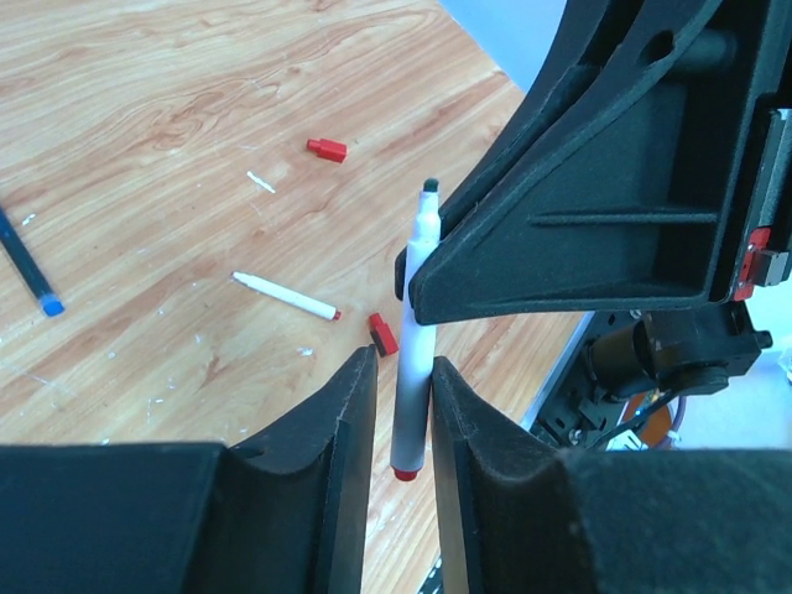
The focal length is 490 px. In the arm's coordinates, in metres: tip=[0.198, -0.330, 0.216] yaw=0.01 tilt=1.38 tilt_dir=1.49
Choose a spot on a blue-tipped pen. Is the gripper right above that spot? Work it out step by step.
Blue-tipped pen: at (27, 266)
Going straight down, the gripper lands at: (401, 361)
Gap right in the image ~ -0.162 m
Gap up in the image ~ 0.093 m
Image right, in the arm's axes = (cos(yaw), sin(yaw)) = (cos(0.01), sin(0.01)) = (1.000, 0.010)
Image up, in the arm's axes = (-sin(yaw), cos(yaw)) = (-0.010, 1.000)
Move = gap right * image right + gap up * image up = -0.162 * (1.000, 0.010) + 0.093 * (-0.010, 1.000) = (-0.163, 0.091) m
Goal = tip + move = (0.198, -0.330) + (-0.163, 0.091) = (0.035, -0.239) m
Length of the move = sqrt((-0.163)**2 + 0.091**2) = 0.187 m
Lined up (within 0.02 m)? 0.187 >= 0.02, so no
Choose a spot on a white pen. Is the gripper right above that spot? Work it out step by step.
White pen: at (285, 297)
Going straight down, the gripper lands at: (401, 361)
Gap right in the image ~ -0.008 m
Gap up in the image ~ 0.112 m
Image right, in the arm's axes = (cos(yaw), sin(yaw)) = (cos(0.01), sin(0.01)) = (1.000, 0.010)
Image up, in the arm's axes = (-sin(yaw), cos(yaw)) = (-0.010, 1.000)
Move = gap right * image right + gap up * image up = -0.008 * (1.000, 0.010) + 0.112 * (-0.010, 1.000) = (-0.009, 0.112) m
Goal = tip + move = (0.198, -0.330) + (-0.009, 0.112) = (0.189, -0.218) m
Length of the move = sqrt((-0.009)**2 + 0.112**2) = 0.112 m
Lined up (within 0.02 m)? 0.112 >= 0.02, so no
